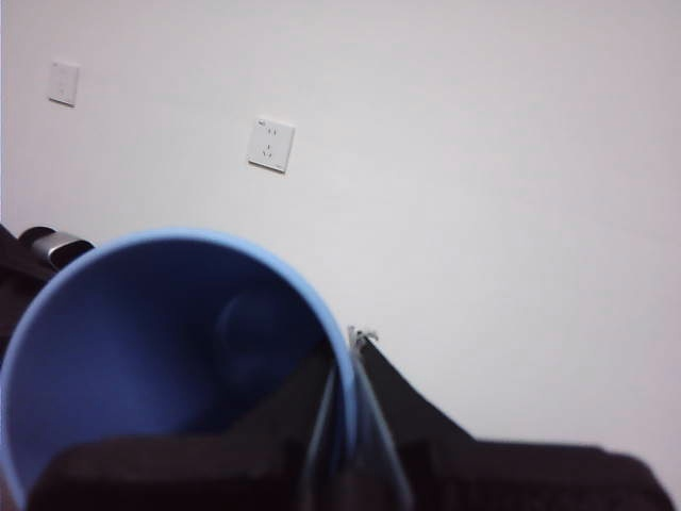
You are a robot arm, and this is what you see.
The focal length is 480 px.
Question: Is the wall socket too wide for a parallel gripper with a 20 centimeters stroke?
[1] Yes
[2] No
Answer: [2] No

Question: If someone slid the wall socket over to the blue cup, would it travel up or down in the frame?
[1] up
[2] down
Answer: [2] down

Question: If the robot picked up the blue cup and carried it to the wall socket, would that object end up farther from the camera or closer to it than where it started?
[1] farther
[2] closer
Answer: [1] farther

